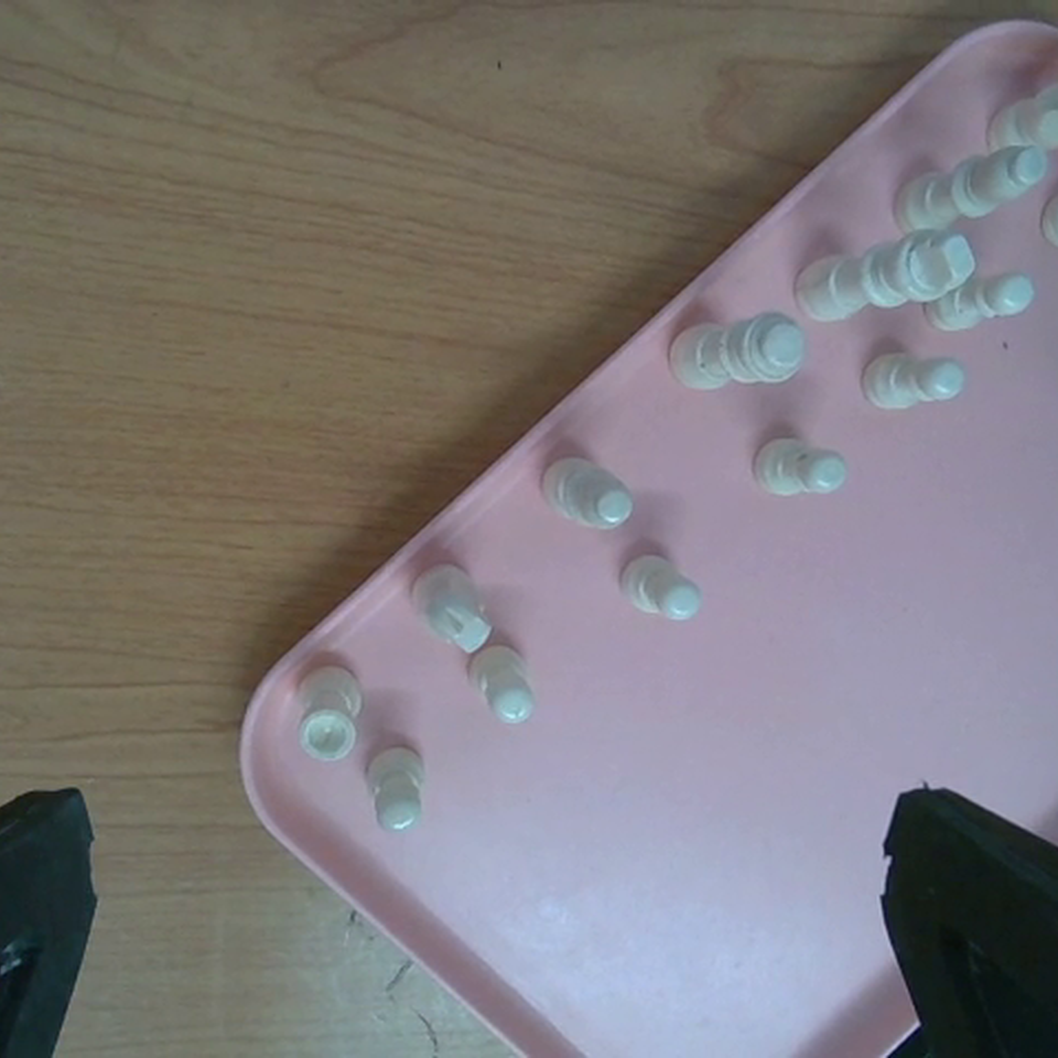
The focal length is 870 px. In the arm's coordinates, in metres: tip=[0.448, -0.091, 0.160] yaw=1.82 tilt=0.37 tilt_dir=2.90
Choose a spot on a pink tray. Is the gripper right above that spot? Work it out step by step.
Pink tray: pixel (635, 871)
Spot straight below the gripper: (395, 606)
Error right in the image ≈ 0.070 m
Error up in the image ≈ -0.084 m
Image right, in the arm's axes = (cos(yaw), sin(yaw)) = (cos(1.82), sin(1.82)) = (-0.247, 0.969)
Image up, in the arm's axes = (-sin(yaw), cos(yaw)) = (-0.969, -0.247)
Move = error right × image right + error up × image up = 0.070 × (-0.247, 0.969) + (-0.084) × (-0.969, -0.247) = (0.064, 0.089) m
Goal = tip + move = (0.448, -0.091) + (0.064, 0.089) = (0.512, -0.002) m
Distance to move = √(0.064² + 0.089²) = 0.110 m
Lined up (within 0.02 m)? 0.110 ≥ 0.02, so no
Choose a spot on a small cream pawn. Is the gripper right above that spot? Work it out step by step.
Small cream pawn: pixel (900, 380)
Spot straight below the gripper: (395, 606)
Error right in the image ≈ 0.138 m
Error up in the image ≈ 0.061 m
Image right, in the arm's axes = (cos(yaw), sin(yaw)) = (cos(1.82), sin(1.82)) = (-0.247, 0.969)
Image up, in the arm's axes = (-sin(yaw), cos(yaw)) = (-0.969, -0.247)
Move = error right × image right + error up × image up = 0.138 × (-0.247, 0.969) + 0.061 × (-0.969, -0.247) = (-0.093, 0.119) m
Goal = tip + move = (0.448, -0.091) + (-0.093, 0.119) = (0.355, 0.028) m
Distance to move = √((-0.093)² + 0.119²) = 0.151 m
Lined up (within 0.02 m)? 0.151 ≥ 0.02, so no
